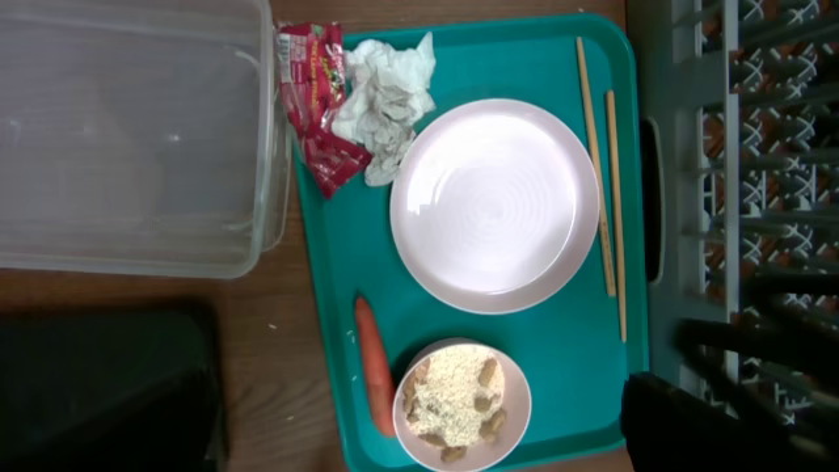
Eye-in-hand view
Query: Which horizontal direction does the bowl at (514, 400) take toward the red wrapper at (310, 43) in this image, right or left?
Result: left
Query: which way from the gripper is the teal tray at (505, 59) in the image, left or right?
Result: right
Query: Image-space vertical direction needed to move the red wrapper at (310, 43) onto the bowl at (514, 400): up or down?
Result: down
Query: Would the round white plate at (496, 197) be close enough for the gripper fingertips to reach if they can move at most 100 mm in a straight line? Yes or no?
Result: no
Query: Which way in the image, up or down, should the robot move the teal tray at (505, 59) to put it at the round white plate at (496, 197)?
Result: down
